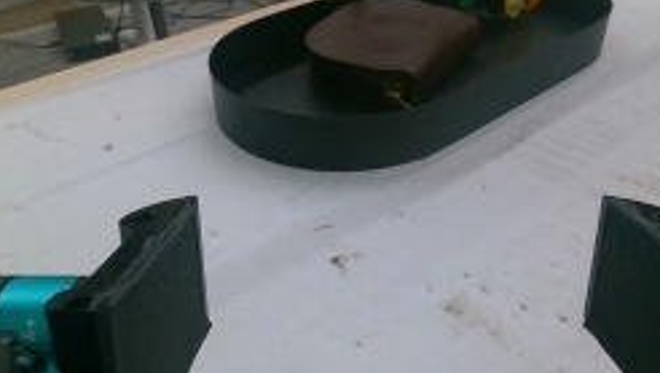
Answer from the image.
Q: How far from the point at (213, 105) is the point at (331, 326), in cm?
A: Approximately 18.9 cm
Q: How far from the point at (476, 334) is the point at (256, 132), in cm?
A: Approximately 15.1 cm
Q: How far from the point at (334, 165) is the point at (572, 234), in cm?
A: Approximately 11.5 cm
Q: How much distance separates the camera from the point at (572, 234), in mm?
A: Approximately 245 mm
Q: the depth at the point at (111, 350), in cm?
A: Approximately 7.1 cm
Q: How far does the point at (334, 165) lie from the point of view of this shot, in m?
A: Approximately 0.289 m
